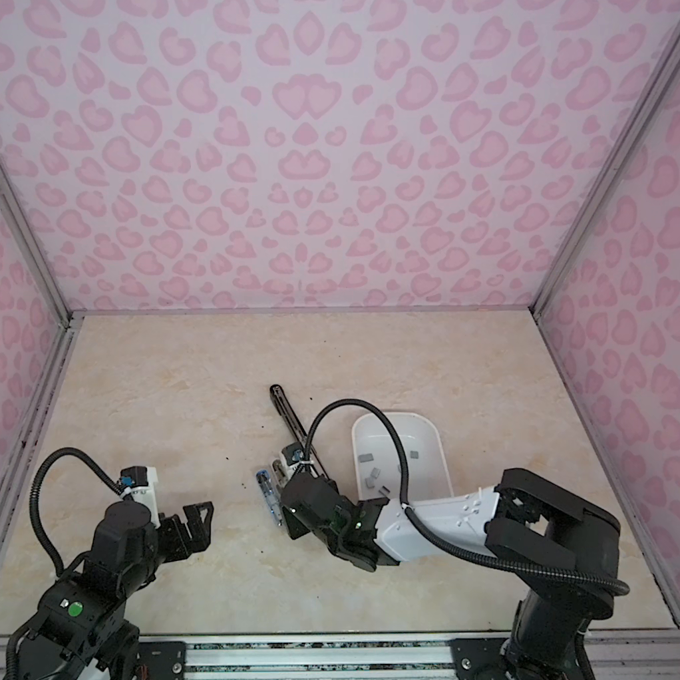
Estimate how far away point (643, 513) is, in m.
0.946
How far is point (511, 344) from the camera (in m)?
1.179
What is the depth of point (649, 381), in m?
0.925
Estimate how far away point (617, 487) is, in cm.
98.4
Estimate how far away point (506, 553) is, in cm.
46.5
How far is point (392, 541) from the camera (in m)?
0.612
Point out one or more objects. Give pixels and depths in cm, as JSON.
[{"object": "aluminium base rail", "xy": [647, 673], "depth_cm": 74.4}]
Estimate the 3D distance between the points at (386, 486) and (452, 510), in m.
0.392
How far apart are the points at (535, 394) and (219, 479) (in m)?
0.692
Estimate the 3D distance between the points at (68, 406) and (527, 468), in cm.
94.1
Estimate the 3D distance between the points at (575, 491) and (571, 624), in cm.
45.9
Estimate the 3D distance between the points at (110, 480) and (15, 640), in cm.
21.0
